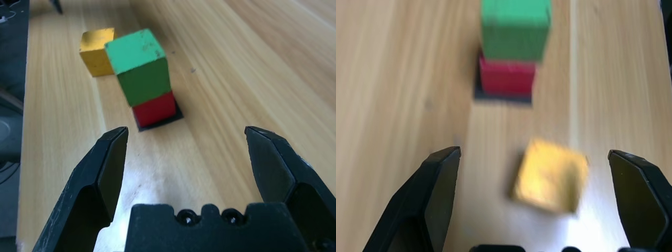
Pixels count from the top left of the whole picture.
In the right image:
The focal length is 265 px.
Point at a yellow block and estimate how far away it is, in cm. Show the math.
Pixel: (547, 176)
Endpoints: (519, 166), (584, 187)
Apparent span = √((584 − 519)² + (187 − 166)²) = 68 px
Physical span ≈ 4.2 cm
Depth = focal length × physical span / apparent span = 265 × 4.2 / 68 = 16.4 cm
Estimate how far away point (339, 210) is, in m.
0.181
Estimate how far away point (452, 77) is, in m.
0.222
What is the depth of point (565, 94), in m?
0.223
